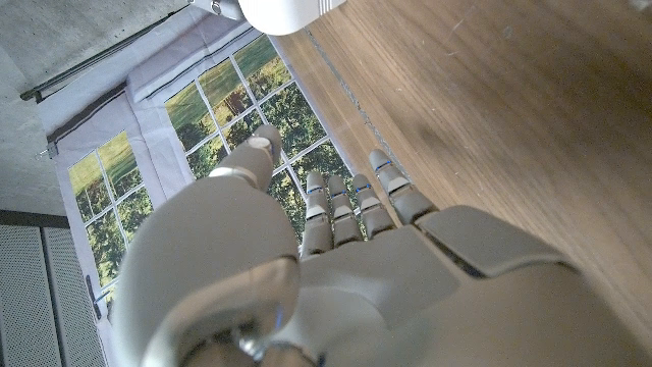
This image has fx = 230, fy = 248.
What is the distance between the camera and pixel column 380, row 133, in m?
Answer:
About 0.298 m from the camera.
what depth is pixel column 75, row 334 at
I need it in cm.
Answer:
About 112.6 cm from the camera.
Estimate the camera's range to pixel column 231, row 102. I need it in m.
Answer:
About 0.683 m.
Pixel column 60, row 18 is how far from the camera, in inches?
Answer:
It's about 28.4 in away.
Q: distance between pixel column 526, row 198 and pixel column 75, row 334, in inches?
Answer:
Looks like 70.5 in.
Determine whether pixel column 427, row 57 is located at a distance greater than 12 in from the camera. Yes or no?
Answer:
No.
